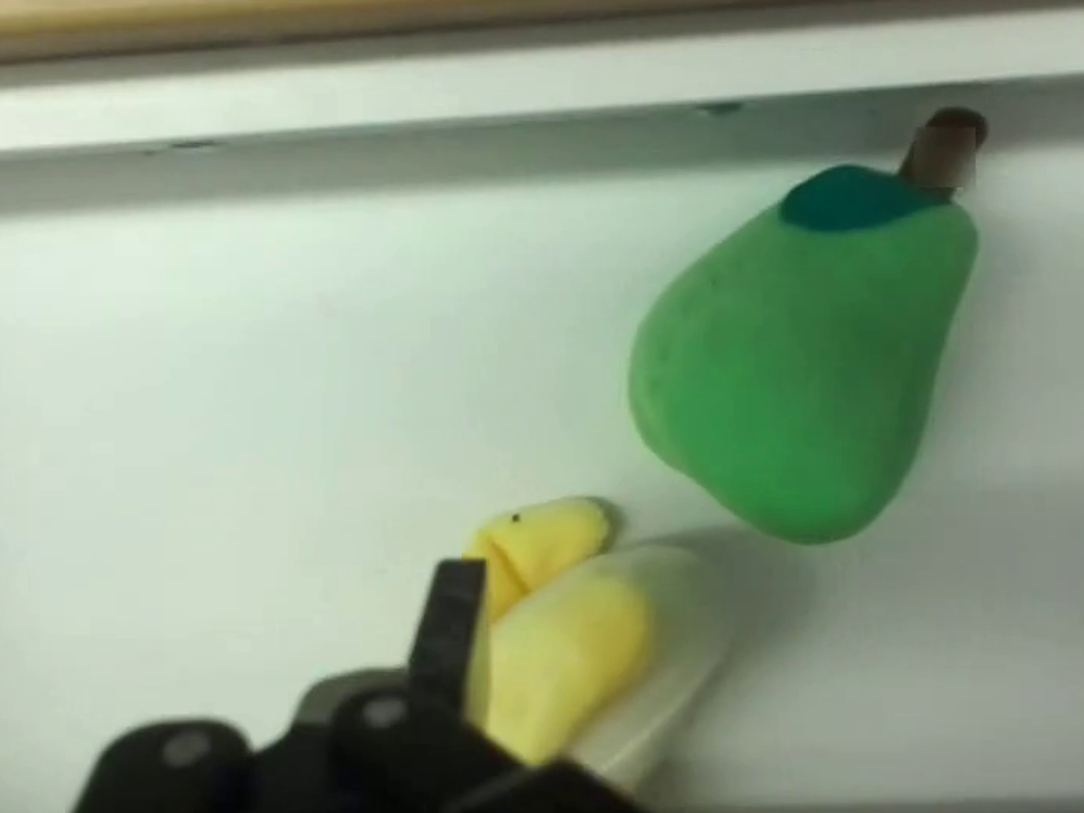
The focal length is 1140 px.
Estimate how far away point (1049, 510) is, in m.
0.280
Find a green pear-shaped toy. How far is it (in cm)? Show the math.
Location: (806, 363)
Opposite edges: (687, 268), (947, 345)
Size in pixels = sqrt((947 - 687)^2 + (345 - 268)^2) = 271 px
Physical size: about 5.6 cm
Distance from the camera = focal length * physical size / size in pixels = 1140 * 5.6 / 271 = 23.6 cm
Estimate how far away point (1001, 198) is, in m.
0.261
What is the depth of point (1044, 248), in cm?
26.4
